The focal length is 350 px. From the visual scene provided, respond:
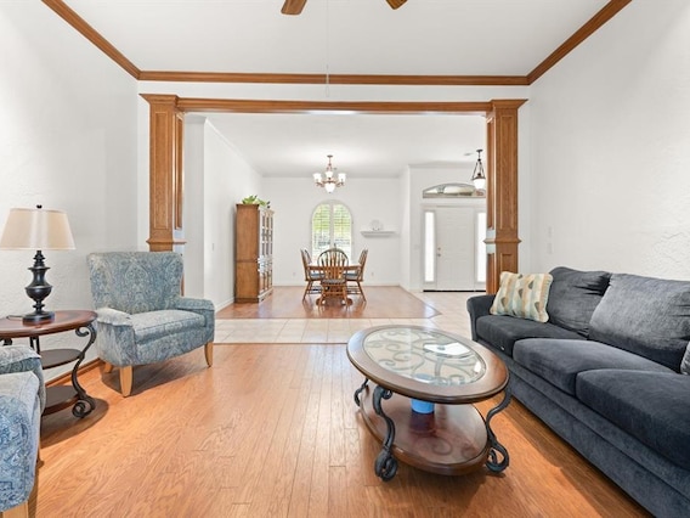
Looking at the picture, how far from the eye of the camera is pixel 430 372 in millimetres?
1597

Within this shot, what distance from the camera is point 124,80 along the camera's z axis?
347 centimetres

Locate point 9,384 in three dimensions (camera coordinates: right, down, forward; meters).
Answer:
(-1.12, 0.42, 1.19)

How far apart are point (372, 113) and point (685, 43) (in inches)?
97.6

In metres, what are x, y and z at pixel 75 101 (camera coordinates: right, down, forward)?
(-2.17, -1.27, 2.86)

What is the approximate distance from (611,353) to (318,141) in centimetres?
507

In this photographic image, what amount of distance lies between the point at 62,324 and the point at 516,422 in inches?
109

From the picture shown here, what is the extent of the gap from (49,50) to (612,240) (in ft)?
14.4

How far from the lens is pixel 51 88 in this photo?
263cm

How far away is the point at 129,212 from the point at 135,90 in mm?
1268

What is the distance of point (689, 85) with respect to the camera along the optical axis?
2.02 meters

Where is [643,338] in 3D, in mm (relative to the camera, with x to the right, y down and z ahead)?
(1615, 431, 1878)

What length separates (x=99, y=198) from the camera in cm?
312

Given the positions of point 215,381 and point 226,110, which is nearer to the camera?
point 215,381

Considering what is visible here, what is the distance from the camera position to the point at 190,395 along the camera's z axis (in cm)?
251

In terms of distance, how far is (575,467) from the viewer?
167 centimetres

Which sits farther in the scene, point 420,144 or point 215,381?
point 420,144

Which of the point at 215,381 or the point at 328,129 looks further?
the point at 328,129

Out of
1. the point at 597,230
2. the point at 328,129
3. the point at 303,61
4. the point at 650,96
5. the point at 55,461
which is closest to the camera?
the point at 55,461

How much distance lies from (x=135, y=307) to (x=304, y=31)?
2682mm

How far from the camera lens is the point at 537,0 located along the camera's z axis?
100 inches

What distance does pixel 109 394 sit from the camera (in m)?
2.55

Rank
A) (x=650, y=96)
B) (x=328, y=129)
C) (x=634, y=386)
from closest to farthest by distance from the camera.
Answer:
1. (x=634, y=386)
2. (x=650, y=96)
3. (x=328, y=129)
